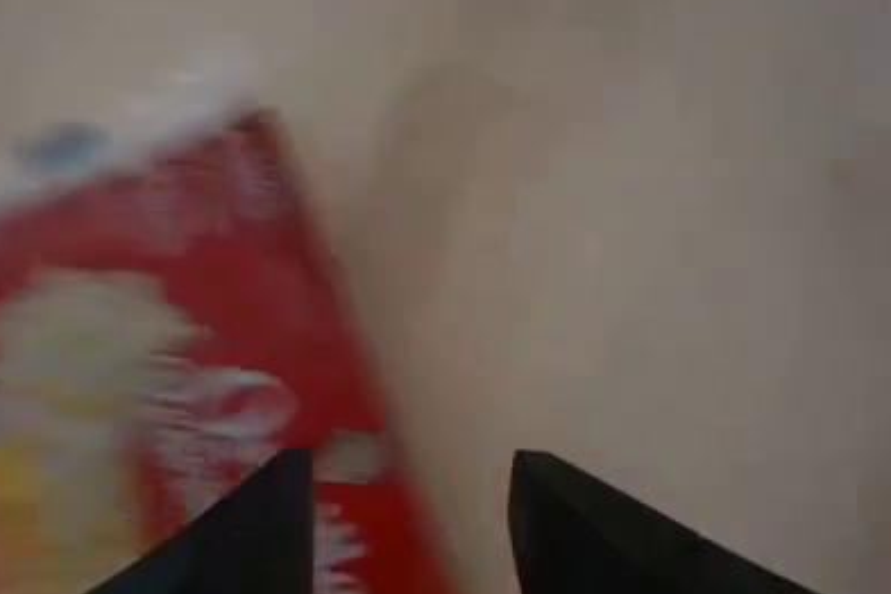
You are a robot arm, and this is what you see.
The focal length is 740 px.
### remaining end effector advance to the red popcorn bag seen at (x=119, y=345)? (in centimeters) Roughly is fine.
About 6 cm along the axis.

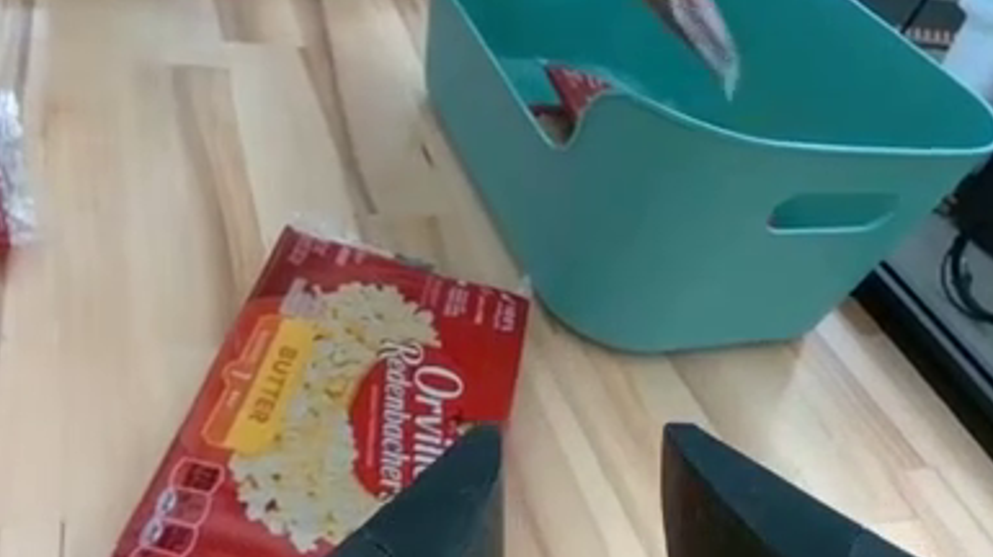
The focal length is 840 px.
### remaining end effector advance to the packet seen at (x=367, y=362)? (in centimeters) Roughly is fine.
About 18 cm along the axis.

